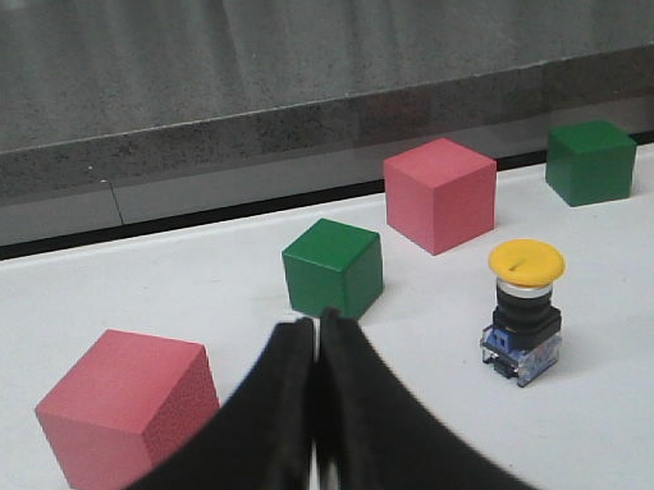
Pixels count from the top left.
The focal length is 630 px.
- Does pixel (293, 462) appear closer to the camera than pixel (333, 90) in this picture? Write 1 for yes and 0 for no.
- 1
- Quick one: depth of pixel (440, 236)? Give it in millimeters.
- 473 millimetres
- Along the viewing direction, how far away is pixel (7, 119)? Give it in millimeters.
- 555 millimetres
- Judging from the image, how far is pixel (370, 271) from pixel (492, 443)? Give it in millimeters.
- 136 millimetres
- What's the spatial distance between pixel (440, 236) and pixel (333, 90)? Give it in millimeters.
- 158 millimetres
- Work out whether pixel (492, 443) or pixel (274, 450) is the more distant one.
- pixel (492, 443)
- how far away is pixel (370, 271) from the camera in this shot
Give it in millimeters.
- 426 millimetres
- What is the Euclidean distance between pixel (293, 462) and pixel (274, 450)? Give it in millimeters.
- 3 millimetres
